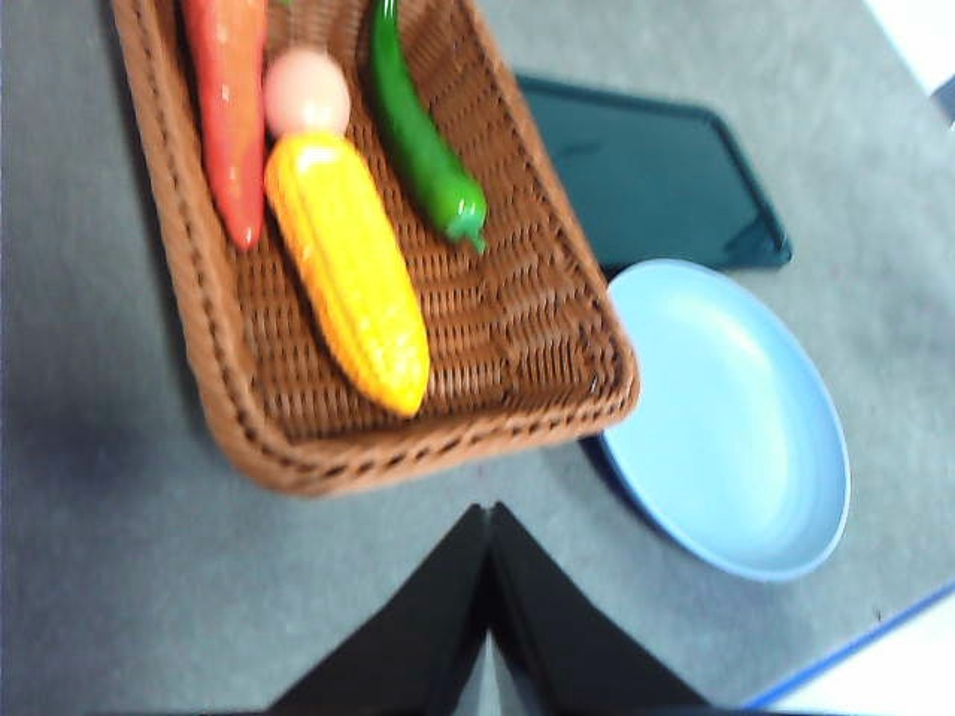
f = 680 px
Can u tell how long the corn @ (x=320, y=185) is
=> 13.5 centimetres
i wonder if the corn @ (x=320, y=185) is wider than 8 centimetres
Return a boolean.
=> false
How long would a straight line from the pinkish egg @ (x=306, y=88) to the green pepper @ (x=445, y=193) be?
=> 8.2 centimetres
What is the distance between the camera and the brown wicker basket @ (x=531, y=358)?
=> 35.3 centimetres
